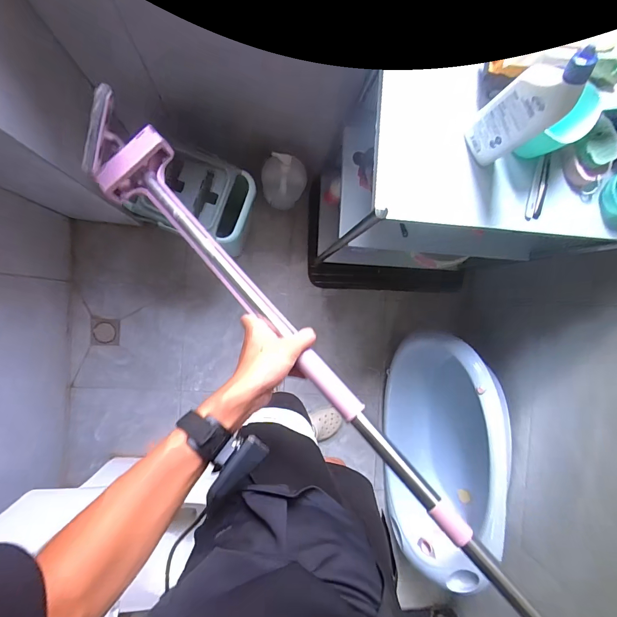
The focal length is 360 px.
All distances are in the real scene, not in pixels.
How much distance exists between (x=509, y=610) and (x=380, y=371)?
91.0cm

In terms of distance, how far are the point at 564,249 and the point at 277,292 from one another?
944 mm

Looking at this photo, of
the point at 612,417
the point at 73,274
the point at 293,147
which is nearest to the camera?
the point at 612,417

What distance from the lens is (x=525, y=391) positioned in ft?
3.97

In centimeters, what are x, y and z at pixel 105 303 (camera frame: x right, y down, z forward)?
(-75.5, -1.8, 135.3)

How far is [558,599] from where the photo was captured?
3.456 feet

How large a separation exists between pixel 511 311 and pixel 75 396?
5.195 ft

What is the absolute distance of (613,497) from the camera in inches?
35.87

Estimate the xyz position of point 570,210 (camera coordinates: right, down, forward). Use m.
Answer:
(0.512, -0.191, 0.709)

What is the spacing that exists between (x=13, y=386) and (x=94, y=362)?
12.50 inches

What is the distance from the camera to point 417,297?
152.2 cm

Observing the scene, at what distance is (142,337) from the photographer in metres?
1.38

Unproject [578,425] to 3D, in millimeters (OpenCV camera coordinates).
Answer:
(787, 341, 1031)

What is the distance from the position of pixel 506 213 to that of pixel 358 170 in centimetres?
43.0

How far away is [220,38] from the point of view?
36.90 inches

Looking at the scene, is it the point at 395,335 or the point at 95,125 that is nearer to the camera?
the point at 95,125

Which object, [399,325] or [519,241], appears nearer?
[519,241]

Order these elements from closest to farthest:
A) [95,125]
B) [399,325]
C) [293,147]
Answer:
[95,125] → [293,147] → [399,325]

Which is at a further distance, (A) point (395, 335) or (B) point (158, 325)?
(A) point (395, 335)

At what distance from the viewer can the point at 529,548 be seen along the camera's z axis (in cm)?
115.4

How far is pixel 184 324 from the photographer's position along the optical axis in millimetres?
1388

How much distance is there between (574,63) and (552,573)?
134.7 cm

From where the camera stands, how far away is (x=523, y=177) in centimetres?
69.9
